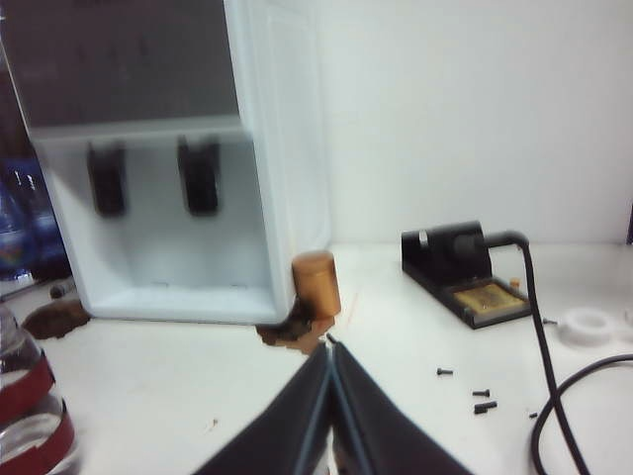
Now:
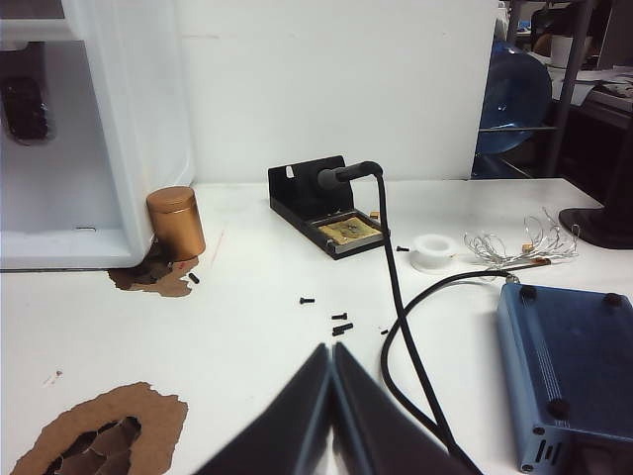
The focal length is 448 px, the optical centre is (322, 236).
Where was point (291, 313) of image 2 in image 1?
[429, 384]
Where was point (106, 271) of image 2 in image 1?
[254, 326]
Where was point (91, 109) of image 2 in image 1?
[252, 185]
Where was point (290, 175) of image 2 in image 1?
[423, 239]
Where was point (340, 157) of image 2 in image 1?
[477, 222]
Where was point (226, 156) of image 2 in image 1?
[360, 220]
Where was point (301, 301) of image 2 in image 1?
[438, 372]
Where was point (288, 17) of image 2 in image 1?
[423, 90]
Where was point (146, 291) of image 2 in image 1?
[289, 348]
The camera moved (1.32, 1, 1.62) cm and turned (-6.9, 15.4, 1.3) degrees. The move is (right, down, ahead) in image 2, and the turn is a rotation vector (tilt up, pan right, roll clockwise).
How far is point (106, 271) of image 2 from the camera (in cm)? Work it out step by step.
Match in image 1: (254, 326)
Lens distortion: small
Corrected for the turn = (254, 326) rotated by (6.9, -15.4, -1.3) degrees = (126, 279)
Parallax in x = 126 - 106 = 20 px
Pixels from centre = 126 - 322 = -196 px
Depth = (focal length * move right - pixels from centre * move ahead) / parallax = (448 * 1.32 - (-196) * 1.62) / 20 = (591.36 - (-317.52)) / 20 = 908.88 / 20 = 45.4 cm
